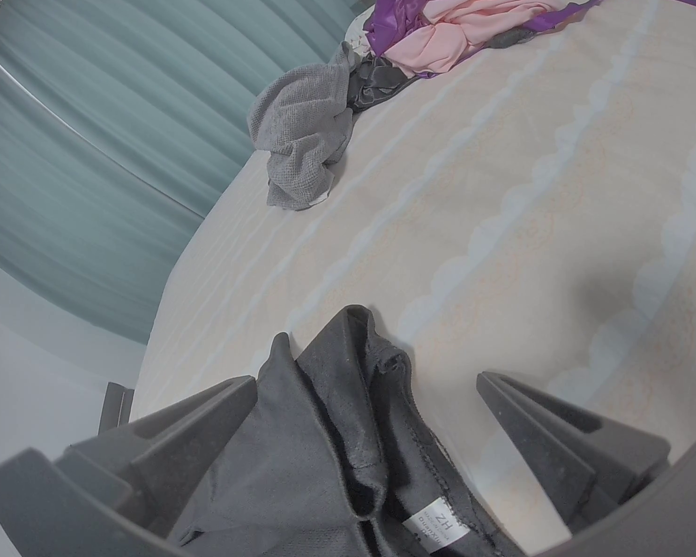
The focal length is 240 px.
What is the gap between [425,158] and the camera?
176 millimetres

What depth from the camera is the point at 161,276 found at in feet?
5.329

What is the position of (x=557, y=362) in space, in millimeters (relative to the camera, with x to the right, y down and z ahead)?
(81, 35, 73)

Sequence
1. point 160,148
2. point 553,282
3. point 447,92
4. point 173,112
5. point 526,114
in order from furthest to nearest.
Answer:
point 160,148 → point 173,112 → point 447,92 → point 526,114 → point 553,282

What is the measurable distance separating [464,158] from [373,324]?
0.130 meters

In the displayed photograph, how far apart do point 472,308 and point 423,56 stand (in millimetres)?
305

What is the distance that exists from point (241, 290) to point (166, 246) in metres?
1.655

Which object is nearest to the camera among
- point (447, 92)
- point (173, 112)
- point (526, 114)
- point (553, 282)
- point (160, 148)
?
point (553, 282)

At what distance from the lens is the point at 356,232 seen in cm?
19.4

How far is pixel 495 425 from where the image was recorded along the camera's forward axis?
8.0cm

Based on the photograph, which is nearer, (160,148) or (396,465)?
(396,465)

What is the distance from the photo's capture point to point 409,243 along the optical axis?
0.151 m

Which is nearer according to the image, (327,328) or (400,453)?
(400,453)

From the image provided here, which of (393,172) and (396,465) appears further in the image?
(393,172)

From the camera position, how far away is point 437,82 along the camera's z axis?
0.218 metres

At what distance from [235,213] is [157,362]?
0.516m

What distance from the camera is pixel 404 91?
0.857ft

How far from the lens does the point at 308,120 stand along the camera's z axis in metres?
0.261

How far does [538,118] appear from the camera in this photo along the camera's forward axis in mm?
114

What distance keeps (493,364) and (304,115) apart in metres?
0.313

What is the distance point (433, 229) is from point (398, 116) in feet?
0.592

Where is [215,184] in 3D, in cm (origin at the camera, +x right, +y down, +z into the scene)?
(-82.8, -56.2, 132.8)

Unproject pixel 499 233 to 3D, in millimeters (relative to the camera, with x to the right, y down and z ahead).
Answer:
(79, -23, 111)
